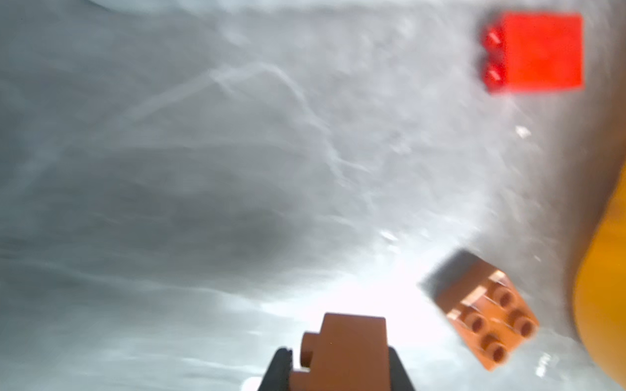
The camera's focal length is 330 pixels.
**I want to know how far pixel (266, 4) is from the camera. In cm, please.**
14.5 centimeters.

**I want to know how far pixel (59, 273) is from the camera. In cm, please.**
16.0 centimeters.

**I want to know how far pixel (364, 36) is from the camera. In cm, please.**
15.2 centimeters.

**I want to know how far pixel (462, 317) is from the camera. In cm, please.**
14.3 centimeters.

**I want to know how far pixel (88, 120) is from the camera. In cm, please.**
15.5 centimeters.

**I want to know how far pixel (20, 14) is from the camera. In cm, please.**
15.1 centimeters.

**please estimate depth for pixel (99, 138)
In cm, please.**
Somewhere near 15.5 centimeters.

